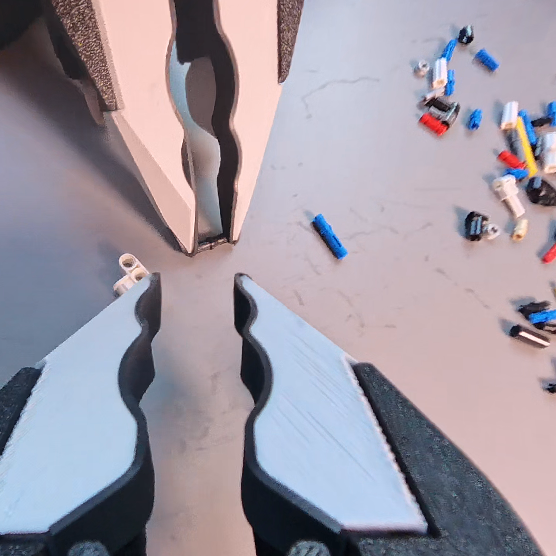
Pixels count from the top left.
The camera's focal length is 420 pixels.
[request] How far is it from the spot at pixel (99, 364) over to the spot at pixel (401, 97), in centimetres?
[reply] About 25.1 centimetres.
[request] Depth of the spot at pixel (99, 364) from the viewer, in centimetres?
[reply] About 8.7 centimetres.
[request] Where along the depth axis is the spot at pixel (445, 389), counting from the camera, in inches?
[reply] About 8.2 inches.
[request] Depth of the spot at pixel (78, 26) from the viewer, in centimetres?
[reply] About 13.0 centimetres.
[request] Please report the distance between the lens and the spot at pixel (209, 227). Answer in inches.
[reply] About 7.8 inches.
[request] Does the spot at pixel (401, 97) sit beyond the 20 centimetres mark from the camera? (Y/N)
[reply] Y.
